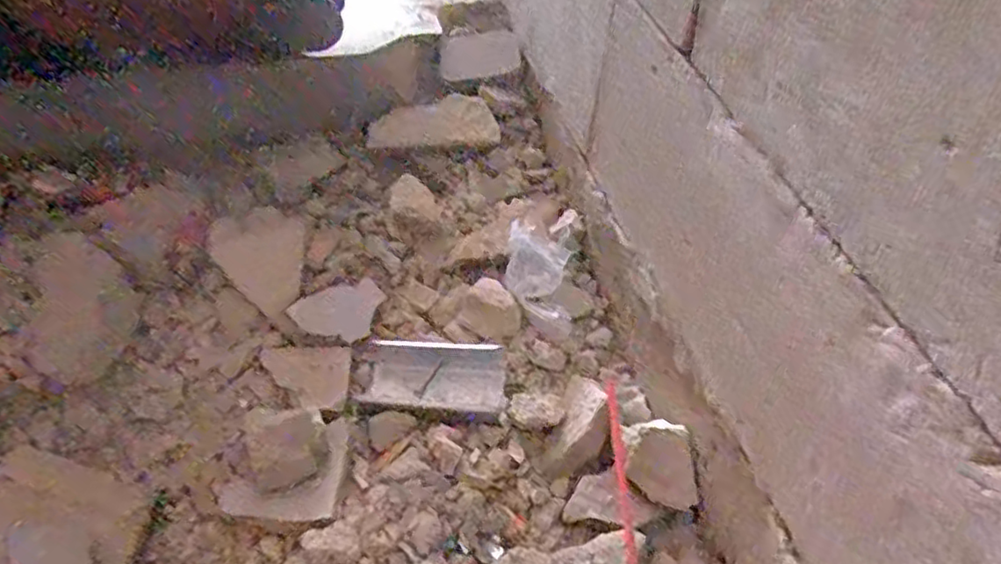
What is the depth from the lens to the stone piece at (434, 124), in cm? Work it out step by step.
Edge pixels: (367, 129), (499, 125)
Actual size across the line of sight ≈ 17.6 cm
Apparent size = √((499 − 367)² + (129 − 125)²) = 132 px
Focal length ≈ 680 px
Depth = focal length × actual size / apparent size = 680 × 17.6 / 132 = 90.7 cm
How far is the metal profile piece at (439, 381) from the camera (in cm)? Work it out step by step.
Edge pixels: (355, 396), (505, 403)
Actual size across the line of sight ≈ 15.7 cm
Apparent size = √((505 − 355)² + (403 − 396)²) = 150 px
Depth = focal length × actual size / apparent size = 680 × 15.7 / 150 = 71.2 cm
